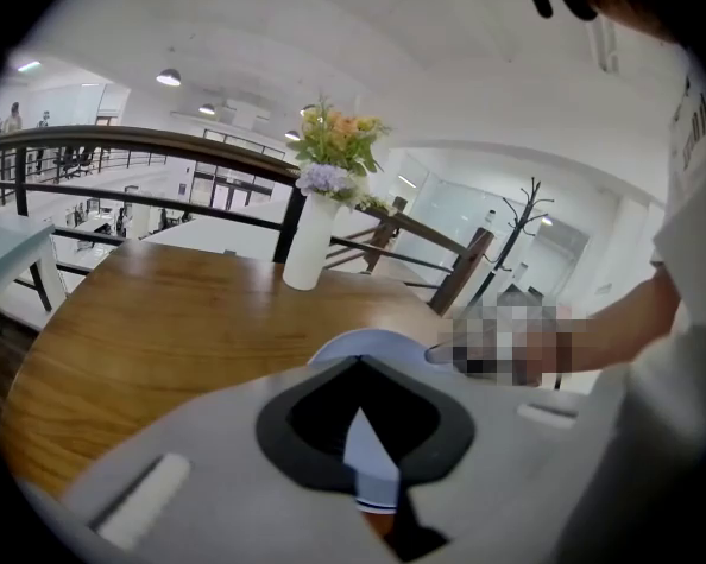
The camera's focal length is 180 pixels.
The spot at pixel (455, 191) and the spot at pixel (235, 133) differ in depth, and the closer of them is the spot at pixel (455, 191).
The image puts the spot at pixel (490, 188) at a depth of 8.8 feet.
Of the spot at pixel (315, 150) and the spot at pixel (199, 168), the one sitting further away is the spot at pixel (199, 168).
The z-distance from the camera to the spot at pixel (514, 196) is 7.6 feet.
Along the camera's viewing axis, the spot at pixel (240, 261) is 1.4 feet out.
